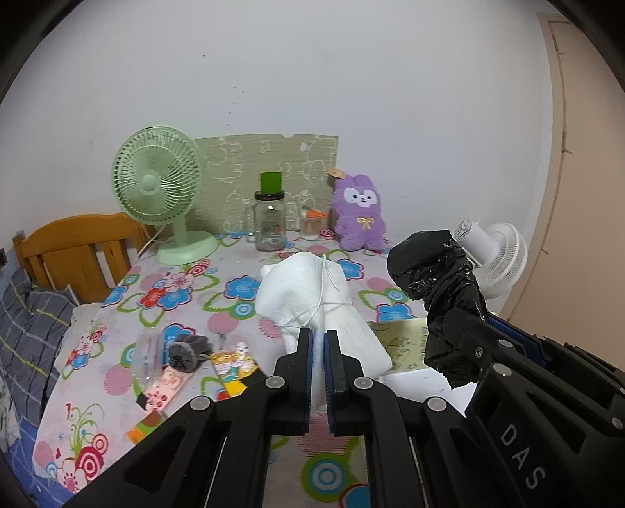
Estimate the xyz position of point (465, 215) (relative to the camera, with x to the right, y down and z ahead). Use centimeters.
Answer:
(57.4, -22.3, 77.4)

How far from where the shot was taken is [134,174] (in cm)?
34.6

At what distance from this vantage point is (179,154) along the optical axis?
0.366m

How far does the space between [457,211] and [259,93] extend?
769 millimetres

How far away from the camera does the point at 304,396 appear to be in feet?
0.239

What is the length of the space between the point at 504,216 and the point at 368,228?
29.13 inches

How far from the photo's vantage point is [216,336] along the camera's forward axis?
338mm

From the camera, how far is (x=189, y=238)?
1.916 feet

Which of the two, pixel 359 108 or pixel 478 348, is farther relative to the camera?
pixel 359 108

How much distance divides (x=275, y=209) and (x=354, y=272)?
0.230 metres

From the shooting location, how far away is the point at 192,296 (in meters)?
0.417

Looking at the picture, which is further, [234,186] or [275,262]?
[234,186]

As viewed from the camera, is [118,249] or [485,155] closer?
[118,249]

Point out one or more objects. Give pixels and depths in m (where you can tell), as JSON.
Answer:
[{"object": "wooden chair", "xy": [70, 250]}, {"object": "green cap", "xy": [271, 183], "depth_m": 0.512}, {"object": "green desk fan", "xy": [160, 195], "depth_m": 0.389}, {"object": "flowered table", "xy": [117, 344], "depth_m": 0.287}, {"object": "purple plush rabbit", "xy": [359, 215], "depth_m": 0.589}, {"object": "dark brush", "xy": [188, 351], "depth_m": 0.258}]

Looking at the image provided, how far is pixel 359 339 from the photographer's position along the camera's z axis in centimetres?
14.4

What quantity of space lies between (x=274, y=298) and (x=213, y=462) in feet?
0.291

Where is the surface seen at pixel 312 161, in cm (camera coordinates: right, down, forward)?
(-0.8, -31.1, 62.3)

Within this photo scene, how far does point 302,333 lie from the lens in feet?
0.371
